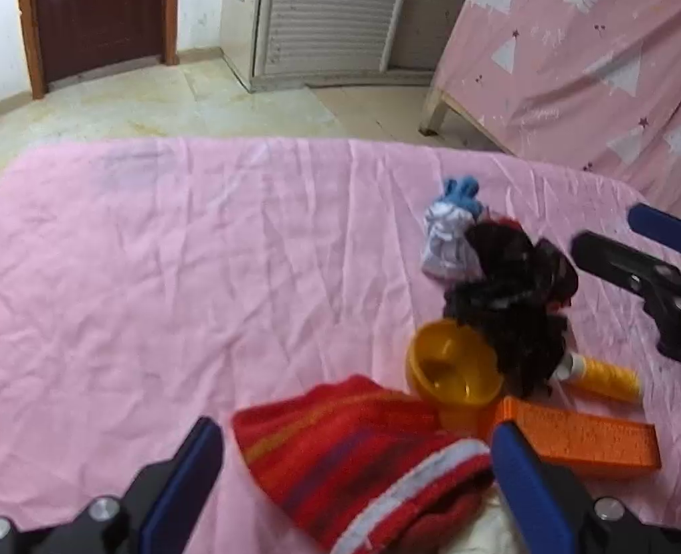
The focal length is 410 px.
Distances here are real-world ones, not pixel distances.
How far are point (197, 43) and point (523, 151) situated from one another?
76.16 inches

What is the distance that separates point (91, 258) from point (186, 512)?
0.498 ft

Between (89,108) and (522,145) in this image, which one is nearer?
(522,145)

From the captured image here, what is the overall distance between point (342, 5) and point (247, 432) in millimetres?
2135

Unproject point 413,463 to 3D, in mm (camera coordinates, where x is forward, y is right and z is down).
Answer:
(106, 21, 52)

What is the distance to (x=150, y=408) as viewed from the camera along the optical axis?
0.467 feet

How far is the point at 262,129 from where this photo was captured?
1.686 meters

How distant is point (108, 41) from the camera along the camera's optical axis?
1.798 metres

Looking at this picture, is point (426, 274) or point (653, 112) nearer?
point (426, 274)

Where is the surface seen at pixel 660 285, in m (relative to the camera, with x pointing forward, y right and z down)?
(0.121, 0.120, -0.001)

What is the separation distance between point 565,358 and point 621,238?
18.4cm

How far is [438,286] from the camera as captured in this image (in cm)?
21.1

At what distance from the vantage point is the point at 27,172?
0.723 feet

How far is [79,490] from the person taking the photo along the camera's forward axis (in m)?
0.114

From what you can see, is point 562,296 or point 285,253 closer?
point 562,296

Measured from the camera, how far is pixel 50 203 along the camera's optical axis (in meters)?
0.205

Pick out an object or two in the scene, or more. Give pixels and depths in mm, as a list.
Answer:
- yellow tube (605,377): 174 mm
- pink bed sheet (96,303): 168 mm
- black crumpled bag (518,303): 148 mm
- orange flat strip (585,437): 139 mm
- yellow cup (451,364): 158 mm

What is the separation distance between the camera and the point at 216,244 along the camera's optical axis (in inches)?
7.99
